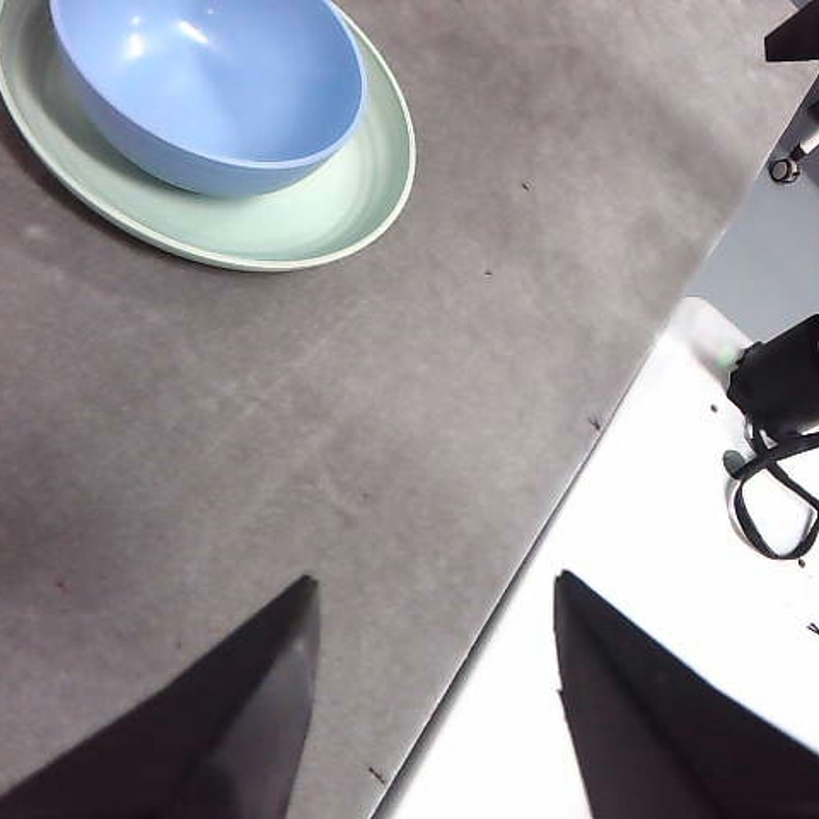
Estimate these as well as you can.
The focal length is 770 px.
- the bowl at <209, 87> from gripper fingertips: 35.4 centimeters
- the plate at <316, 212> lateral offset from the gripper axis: left 6.4 centimeters
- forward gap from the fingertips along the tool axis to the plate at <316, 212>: 30.6 centimeters
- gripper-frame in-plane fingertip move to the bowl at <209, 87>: left 11.8 centimeters / up 8.6 centimeters
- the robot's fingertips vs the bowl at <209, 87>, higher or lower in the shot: lower
